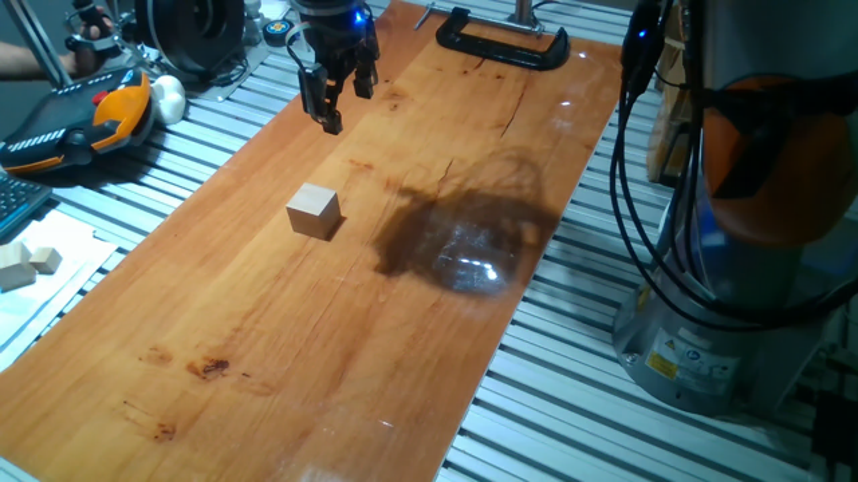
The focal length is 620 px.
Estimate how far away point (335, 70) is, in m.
0.765
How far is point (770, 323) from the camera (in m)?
0.659
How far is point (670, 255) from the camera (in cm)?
69.9
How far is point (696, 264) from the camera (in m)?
0.674
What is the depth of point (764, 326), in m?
0.659
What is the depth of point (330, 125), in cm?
80.2
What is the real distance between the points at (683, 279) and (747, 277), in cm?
6.3
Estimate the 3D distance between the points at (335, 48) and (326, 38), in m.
0.017
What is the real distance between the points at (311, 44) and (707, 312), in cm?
54.6
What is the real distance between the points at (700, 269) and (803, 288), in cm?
10.8
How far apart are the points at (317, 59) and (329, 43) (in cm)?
3.1
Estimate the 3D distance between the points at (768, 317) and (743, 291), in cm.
4.1
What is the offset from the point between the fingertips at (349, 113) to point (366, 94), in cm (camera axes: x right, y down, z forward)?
2.2, -3.1, 2.1
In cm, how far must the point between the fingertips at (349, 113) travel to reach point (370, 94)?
4.4
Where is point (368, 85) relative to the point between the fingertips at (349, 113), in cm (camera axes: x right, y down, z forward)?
2.5, -4.0, 0.7
